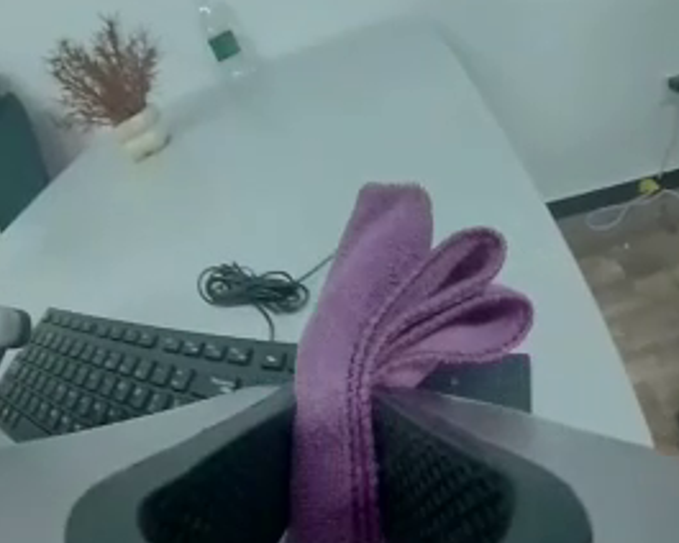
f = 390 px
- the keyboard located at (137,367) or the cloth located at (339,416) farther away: the keyboard
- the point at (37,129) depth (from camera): 1.02 metres
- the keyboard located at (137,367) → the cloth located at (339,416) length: 0.21 metres
